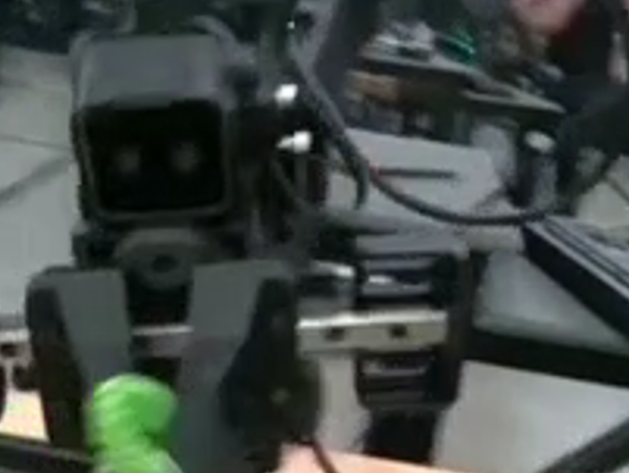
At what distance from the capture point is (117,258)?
1.026 ft

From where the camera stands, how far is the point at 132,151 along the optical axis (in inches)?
12.05

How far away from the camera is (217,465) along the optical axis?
9.85 inches

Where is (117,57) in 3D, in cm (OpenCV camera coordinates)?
(-6.0, -5.3, 31.0)

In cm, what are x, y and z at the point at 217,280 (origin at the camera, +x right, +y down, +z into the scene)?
(-2.8, 1.3, 29.3)

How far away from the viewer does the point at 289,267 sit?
29.5cm

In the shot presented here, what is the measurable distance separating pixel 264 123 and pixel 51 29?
5.864m

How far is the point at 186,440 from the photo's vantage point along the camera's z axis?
0.247 m

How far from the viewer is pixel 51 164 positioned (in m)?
5.124

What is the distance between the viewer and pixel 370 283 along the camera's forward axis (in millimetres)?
319

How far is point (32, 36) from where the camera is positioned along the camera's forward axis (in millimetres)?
5839

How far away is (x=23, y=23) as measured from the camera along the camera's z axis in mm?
5777

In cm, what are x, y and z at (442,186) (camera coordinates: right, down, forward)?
(15.4, -5.8, 124.8)
